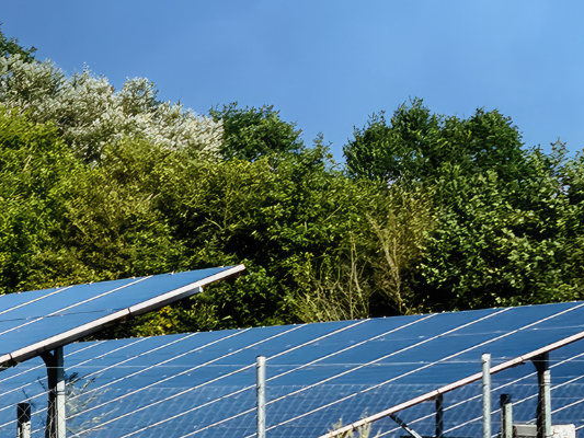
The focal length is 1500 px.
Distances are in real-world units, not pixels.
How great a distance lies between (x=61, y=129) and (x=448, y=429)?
47.0 meters

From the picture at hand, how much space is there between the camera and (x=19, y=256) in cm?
4920

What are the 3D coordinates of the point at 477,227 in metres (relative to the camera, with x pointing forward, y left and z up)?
(48.35, -5.97, -0.27)

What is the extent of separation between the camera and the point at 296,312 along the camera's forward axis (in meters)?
50.7

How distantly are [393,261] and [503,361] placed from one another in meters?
36.9

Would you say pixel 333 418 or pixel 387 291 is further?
pixel 387 291

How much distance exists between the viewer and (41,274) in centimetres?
4852

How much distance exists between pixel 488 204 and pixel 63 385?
4024cm

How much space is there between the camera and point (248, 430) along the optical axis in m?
15.3

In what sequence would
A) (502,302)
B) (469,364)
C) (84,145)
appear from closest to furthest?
(469,364)
(502,302)
(84,145)

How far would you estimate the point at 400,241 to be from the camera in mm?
50850

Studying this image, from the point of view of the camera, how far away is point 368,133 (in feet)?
238

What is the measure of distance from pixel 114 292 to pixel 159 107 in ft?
175

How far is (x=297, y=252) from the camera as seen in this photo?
52.2 m

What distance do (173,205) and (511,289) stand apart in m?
12.4

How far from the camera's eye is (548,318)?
56.0ft

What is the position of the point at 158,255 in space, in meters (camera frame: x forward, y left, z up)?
(49.15, 4.38, -1.20)

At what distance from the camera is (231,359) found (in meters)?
17.1

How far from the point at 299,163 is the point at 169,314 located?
32.4ft

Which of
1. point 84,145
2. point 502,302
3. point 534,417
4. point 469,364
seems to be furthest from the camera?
point 84,145

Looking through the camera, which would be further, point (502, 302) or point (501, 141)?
point (501, 141)

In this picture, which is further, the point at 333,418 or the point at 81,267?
the point at 81,267

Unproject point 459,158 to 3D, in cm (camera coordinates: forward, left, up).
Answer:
(6533, -730, 265)
